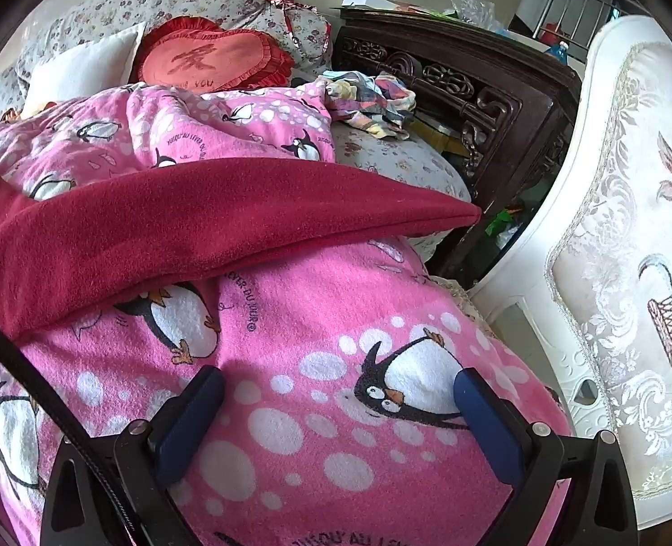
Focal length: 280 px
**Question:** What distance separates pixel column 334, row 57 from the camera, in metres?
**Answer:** 0.77 m

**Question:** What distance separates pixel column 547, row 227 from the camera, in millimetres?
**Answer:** 223 mm

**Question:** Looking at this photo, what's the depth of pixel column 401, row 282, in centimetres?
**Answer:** 14 cm

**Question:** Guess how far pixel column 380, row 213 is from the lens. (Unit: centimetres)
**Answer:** 15 cm

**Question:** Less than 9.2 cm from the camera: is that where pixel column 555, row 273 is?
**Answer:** no

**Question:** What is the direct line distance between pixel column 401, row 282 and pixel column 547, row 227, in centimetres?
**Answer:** 21 cm

